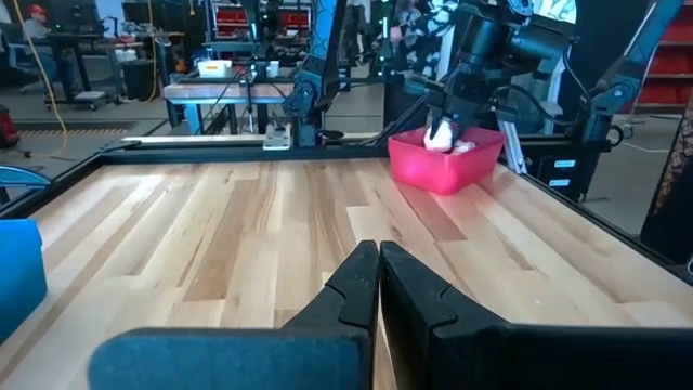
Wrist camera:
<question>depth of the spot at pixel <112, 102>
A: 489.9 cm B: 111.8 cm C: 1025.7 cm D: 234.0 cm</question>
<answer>A</answer>
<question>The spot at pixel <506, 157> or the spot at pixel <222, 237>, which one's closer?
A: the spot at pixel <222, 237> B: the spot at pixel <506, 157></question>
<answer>A</answer>
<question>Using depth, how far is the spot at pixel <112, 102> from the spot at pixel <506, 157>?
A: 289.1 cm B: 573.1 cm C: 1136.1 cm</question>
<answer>B</answer>
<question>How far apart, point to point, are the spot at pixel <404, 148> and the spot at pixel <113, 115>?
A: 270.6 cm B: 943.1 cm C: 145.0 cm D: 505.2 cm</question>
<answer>D</answer>
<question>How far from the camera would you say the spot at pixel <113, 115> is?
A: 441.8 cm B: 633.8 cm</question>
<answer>A</answer>
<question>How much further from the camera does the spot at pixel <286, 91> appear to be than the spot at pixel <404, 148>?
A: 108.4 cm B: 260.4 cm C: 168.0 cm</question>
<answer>A</answer>
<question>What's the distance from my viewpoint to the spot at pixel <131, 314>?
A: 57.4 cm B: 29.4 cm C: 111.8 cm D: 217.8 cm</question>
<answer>B</answer>
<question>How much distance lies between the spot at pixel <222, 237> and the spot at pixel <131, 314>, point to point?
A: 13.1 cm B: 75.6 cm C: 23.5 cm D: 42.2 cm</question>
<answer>A</answer>
